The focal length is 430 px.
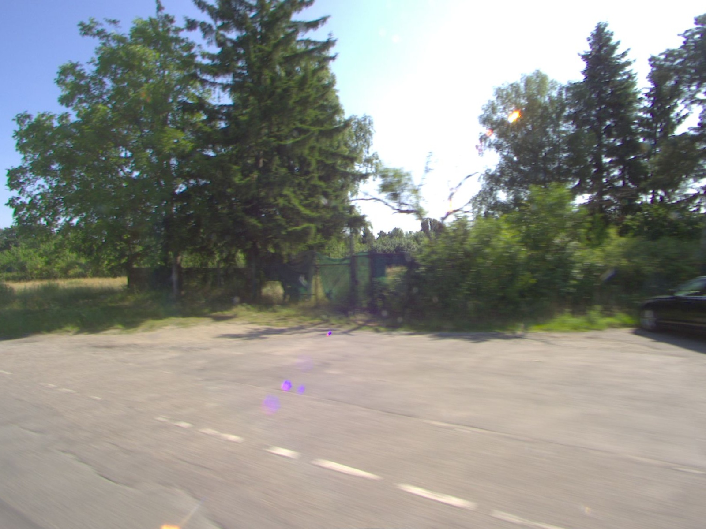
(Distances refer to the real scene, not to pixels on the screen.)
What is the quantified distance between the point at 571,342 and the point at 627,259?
17.2 ft

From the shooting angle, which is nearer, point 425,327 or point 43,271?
point 425,327

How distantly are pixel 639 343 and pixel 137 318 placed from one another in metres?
14.3

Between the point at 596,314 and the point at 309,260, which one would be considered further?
the point at 309,260

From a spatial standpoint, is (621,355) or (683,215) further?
(683,215)

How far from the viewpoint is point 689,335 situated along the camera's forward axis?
1066cm

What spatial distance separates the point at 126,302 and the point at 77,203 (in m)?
4.27

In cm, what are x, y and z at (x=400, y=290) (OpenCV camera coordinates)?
(156, 80, 1395)

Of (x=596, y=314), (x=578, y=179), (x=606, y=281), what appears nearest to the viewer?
(x=596, y=314)

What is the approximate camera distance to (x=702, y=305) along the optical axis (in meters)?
9.21

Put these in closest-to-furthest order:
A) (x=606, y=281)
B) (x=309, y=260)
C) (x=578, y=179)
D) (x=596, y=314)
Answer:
1. (x=596, y=314)
2. (x=606, y=281)
3. (x=309, y=260)
4. (x=578, y=179)

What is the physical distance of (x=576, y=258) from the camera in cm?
1341

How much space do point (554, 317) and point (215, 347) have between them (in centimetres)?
935

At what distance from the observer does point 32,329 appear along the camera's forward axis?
1259 cm

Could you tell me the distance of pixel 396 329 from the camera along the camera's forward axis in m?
11.9

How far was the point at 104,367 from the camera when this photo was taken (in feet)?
25.8

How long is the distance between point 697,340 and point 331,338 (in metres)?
8.63

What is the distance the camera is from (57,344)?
35.1ft

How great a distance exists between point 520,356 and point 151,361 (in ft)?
23.2

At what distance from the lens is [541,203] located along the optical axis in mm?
13024

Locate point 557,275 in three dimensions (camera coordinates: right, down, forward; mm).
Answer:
(6258, 320, 12986)

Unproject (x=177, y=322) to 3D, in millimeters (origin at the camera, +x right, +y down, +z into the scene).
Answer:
(-5238, 1685, 13168)

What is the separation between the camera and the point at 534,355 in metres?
8.27
